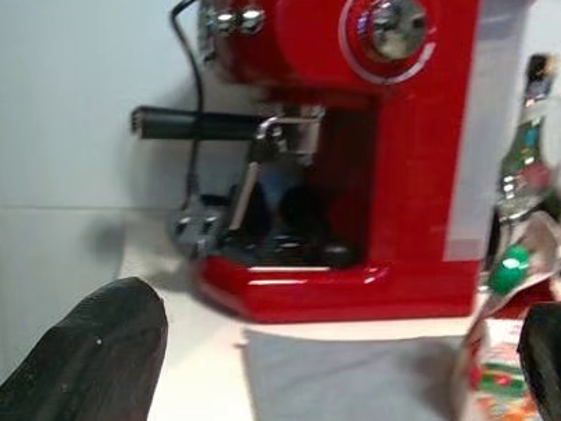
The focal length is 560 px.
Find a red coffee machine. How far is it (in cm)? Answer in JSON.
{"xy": [381, 63], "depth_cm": 41.7}
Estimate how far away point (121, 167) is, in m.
0.607
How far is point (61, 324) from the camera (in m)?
0.078
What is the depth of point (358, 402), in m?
0.333
